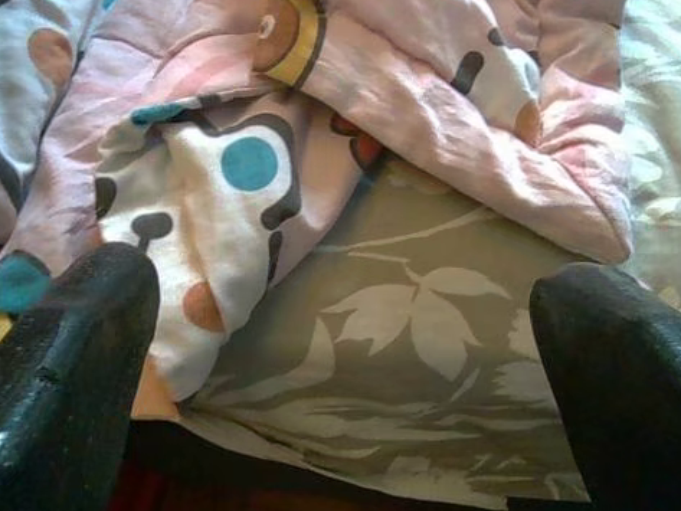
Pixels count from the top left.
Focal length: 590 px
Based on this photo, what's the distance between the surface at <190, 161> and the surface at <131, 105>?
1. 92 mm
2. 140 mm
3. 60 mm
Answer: 3. 60 mm
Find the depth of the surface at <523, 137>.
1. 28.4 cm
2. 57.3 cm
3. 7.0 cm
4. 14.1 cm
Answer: 1. 28.4 cm
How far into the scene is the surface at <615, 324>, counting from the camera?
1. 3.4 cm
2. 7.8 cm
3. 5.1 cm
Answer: 2. 7.8 cm
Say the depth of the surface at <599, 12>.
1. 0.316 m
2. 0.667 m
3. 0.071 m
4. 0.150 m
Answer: 1. 0.316 m
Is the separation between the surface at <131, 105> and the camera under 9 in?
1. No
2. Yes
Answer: 1. No
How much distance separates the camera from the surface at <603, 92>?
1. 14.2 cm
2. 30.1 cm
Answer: 2. 30.1 cm
